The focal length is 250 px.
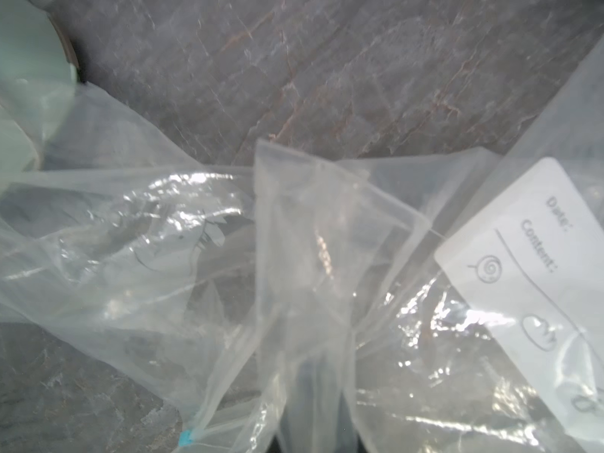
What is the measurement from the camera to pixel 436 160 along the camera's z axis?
17.0cm

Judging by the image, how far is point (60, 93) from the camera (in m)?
0.247

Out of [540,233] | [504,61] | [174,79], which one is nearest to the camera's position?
[540,233]

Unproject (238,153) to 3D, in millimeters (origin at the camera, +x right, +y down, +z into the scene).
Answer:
(-54, -58, 220)

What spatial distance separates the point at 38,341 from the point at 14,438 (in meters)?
0.105

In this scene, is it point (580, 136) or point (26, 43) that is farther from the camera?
point (26, 43)

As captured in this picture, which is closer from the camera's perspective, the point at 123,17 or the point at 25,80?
the point at 25,80

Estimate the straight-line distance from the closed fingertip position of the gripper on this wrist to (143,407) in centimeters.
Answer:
22.9

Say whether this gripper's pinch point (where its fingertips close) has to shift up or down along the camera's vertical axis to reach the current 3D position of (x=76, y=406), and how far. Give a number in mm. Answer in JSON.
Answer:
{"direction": "down", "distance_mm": 118}

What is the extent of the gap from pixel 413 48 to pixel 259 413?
10.94 inches

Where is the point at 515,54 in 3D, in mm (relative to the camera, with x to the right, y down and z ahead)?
(140, -105, 159)

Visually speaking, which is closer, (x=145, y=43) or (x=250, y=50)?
(x=250, y=50)

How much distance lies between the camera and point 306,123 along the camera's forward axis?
20.2cm

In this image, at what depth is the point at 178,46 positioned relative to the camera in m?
0.246

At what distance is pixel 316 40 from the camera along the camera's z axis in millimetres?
203

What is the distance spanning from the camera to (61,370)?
0.271m

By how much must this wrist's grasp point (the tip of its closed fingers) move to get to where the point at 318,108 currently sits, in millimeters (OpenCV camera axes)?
(9, -138, 105)

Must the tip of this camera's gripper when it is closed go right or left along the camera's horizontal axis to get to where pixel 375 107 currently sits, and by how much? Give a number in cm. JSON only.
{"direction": "right", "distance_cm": 5.0}

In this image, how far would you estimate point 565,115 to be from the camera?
14.8 cm

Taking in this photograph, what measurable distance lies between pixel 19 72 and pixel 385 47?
29.8cm

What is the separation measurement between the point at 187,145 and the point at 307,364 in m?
0.203

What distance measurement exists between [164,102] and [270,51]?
0.111 m

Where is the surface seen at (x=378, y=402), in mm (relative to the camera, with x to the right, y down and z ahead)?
(53, 113, 170)

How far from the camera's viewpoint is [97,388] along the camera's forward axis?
255 mm

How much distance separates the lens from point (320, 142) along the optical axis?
0.648 feet

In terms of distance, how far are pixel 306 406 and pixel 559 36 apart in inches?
9.80

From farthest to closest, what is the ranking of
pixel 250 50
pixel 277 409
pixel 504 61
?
pixel 250 50 > pixel 504 61 > pixel 277 409
